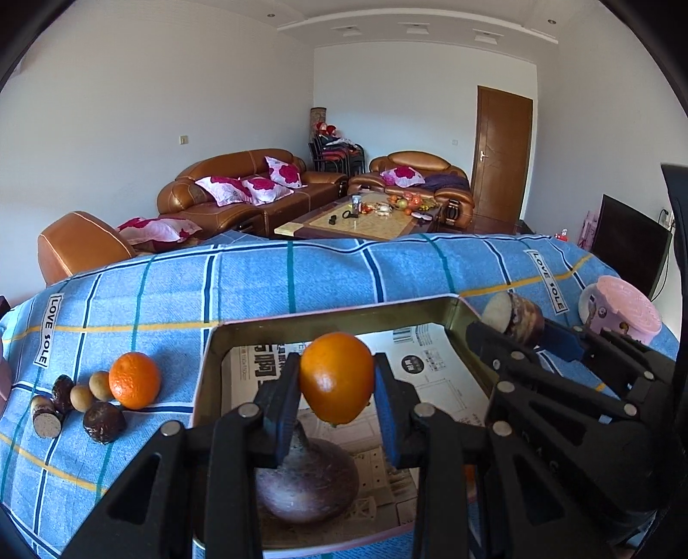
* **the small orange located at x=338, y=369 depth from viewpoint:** 102 mm
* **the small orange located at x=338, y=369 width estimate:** 31 mm
